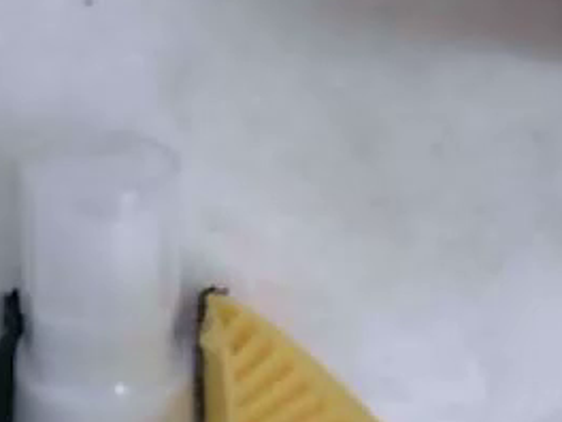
Input: What's the distance to the spot at (79, 244) from the camera position? (Unit: cm)
Output: Roughly 11.2cm.
Input: Tell me the distance from the viewpoint to the spot at (522, 246). (Unit: cm)
Output: Roughly 12.7cm.
Input: What's the straight distance from the spot at (333, 133) over to the spot at (79, 244)? (Unit: cm)
Output: Roughly 3.3cm.
Input: How far does the camera sit from the spot at (386, 307)? (Unit: cm)
Output: Roughly 12.9cm.
